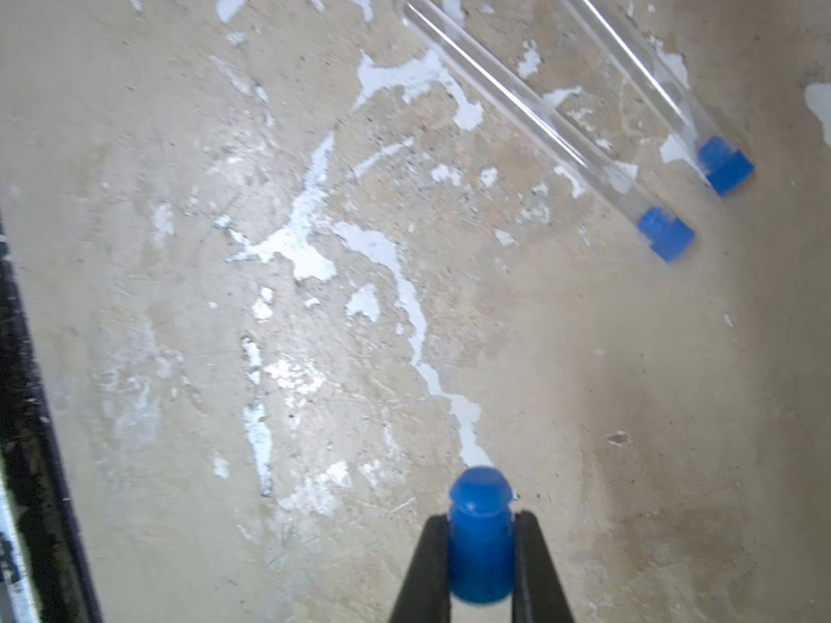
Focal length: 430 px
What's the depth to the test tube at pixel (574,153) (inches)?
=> 7.5 inches
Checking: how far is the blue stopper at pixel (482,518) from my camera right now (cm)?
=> 8.4 centimeters
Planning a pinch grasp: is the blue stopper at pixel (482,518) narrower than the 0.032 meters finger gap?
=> yes
